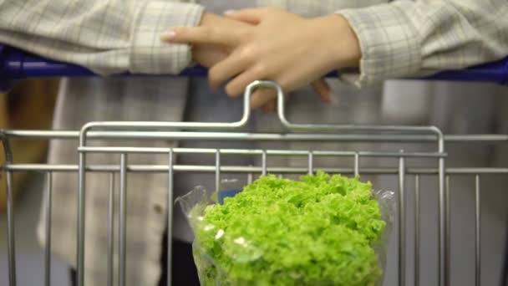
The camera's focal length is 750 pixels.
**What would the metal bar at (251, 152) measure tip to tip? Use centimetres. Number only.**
34.0

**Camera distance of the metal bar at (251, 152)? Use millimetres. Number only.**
712

